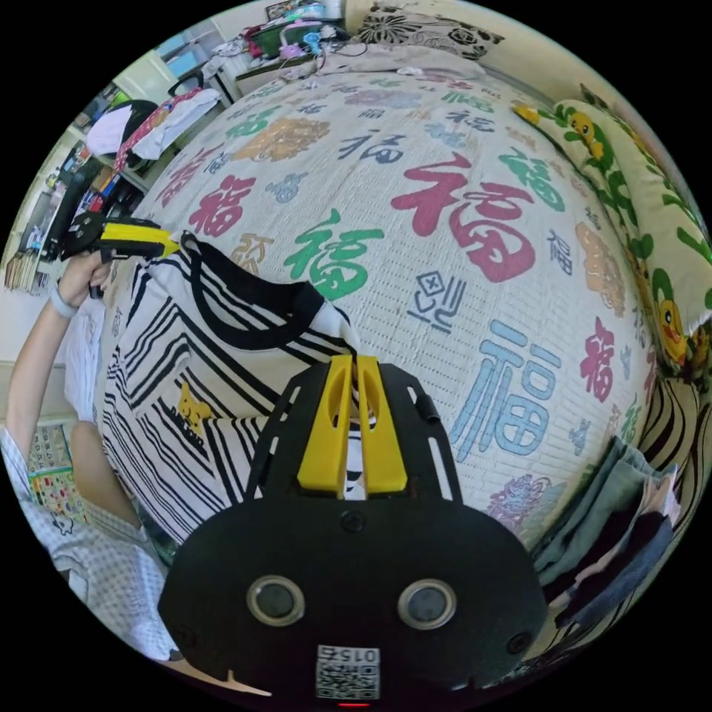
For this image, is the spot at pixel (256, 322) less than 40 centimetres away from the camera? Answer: Yes.
